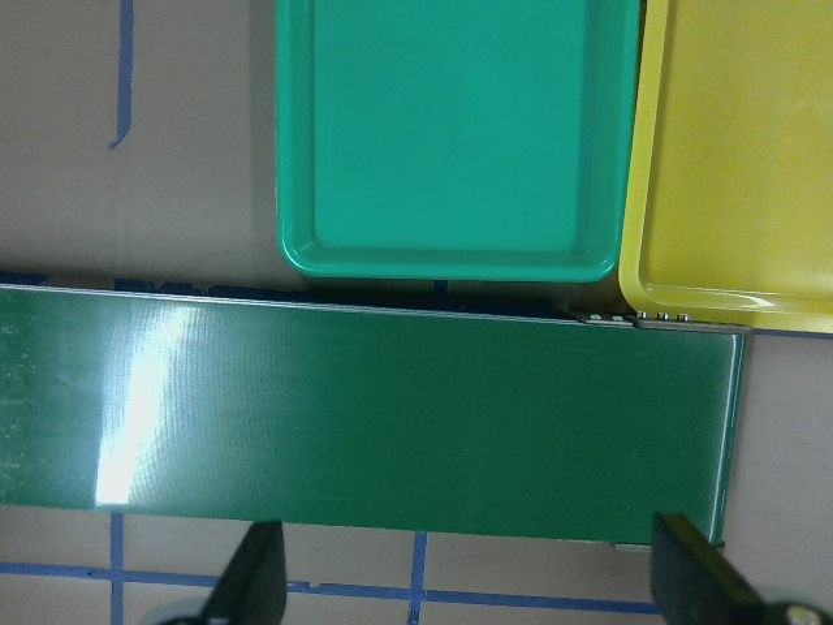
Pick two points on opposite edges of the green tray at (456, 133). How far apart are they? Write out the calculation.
Real size ≈ 24.9 cm
Edges: (277, 140), (629, 140)
Size in the image = 629 - 277 = 352 px
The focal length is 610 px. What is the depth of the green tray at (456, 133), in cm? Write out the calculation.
Depth = focal length · real size / size in the image = 610 · 24.9 / 352 = 43.2 cm
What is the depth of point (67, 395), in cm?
40.8
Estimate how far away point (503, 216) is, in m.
0.459
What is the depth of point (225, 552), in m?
0.495
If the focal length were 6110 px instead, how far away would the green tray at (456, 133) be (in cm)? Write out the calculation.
Depth = focal length · real size / size in the image = 6110 · 24.9 / 352 = 432.2 cm
